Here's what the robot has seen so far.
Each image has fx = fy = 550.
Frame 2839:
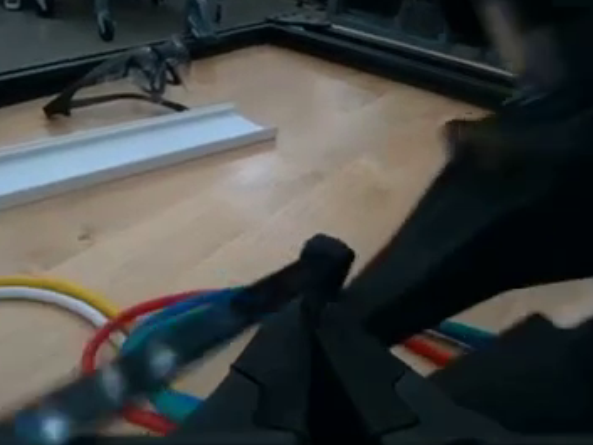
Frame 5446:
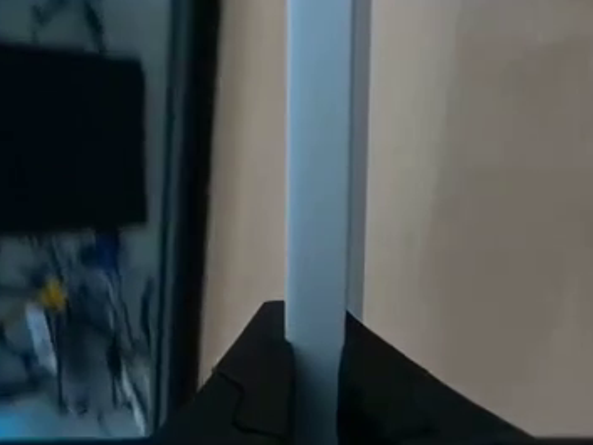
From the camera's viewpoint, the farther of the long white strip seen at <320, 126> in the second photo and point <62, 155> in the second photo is point <62, 155> in the second photo.
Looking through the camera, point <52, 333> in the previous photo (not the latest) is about 0.202 metres away.
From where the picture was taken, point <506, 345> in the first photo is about 0.153 metres away.
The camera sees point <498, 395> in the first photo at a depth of 0.134 metres.
